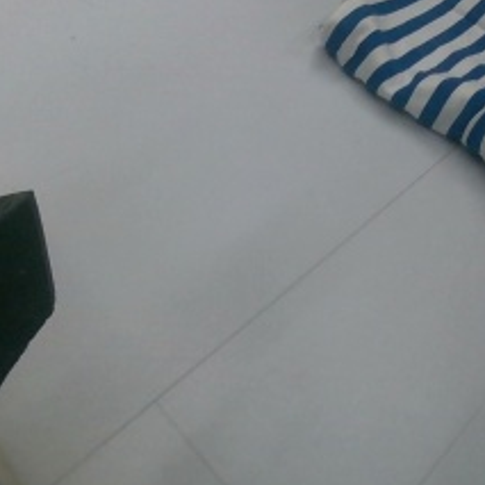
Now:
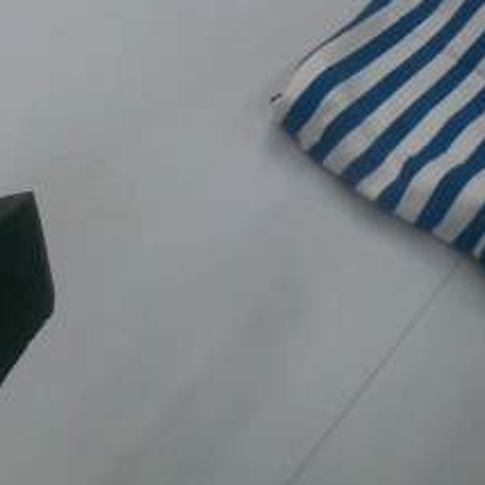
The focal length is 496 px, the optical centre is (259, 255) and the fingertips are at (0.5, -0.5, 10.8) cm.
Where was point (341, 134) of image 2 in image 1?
[370, 49]
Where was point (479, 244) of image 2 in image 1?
[465, 133]
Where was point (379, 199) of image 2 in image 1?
[393, 98]
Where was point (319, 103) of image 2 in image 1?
[355, 26]
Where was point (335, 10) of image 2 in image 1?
out of view
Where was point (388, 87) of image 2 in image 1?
[409, 28]
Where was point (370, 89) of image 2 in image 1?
[395, 26]
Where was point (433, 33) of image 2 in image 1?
out of view
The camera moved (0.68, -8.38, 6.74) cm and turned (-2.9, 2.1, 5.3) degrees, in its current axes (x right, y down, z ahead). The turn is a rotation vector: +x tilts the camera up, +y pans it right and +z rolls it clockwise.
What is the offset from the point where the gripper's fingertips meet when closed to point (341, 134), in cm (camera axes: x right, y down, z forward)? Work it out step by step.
In image 1: (370, 49)
Lens distortion: small
Corrected for the turn = (370, 49) rotated by (2.9, -2.1, -5.3) degrees = (332, 12)
Parallax in y = 12 - 134 = -122 px
Pixels from centre = 12 - 255 = -243 px
Depth = (focal length · move down - pixels from centre · move ahead) / parallax = (496 · (-8.38) - (-243) · 6.74) / (-122) = (-4156.48 - (-1637.82)) / (-122) = -2518.66 / (-122) = 20.6 cm
Right of the camera = (x - centre x) · depth / focal length = (341 - 259) · 20.6 / 496 = 3.4 cm
Down from the camera = (y - centre y) · depth / focal length = (134 - 255) · 20.6 / 496 = -5.0 cm
From the fingertips = (right, down, depth) - fingertips = (3.4, -5.0, 20.6) - (0.5, -0.5, 10.8) = (2.9, -4.5, 9.8) cm
Would closing now pinch that exact spot? no
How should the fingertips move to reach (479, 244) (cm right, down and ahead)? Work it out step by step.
In image 1: (465, 133)
Lens distortion: small
Corrected for the turn = (465, 133) rotated by (2.9, -2.1, -5.3) degrees = (434, 90)
Parallax in y = 90 - 244 = -154 px
Pixels from centre = 90 - 255 = -165 px
Depth = (focal length · move down - pixels from centre · move ahead) / parallax = (496 · (-8.38) - (-165) · 6.74) / (-154) = (-4156.48 - (-1112.1)) / (-154) = -3044.38 / (-154) = 19.8 cm
Right of the camera = (x - centre x) · depth / focal length = (479 - 259) · 19.8 / 496 = 8.8 cm
Down from the camera = (y - centre y) · depth / focal length = (244 - 255) · 19.8 / 496 = -0.4 cm
From the fingertips = (right, down, depth) - fingertips = (8.8, -0.4, 19.8) - (0.5, -0.5, 10.8) = (8.3, 0.1, 9.0) cm
Would closing now pinch that exact spot? no
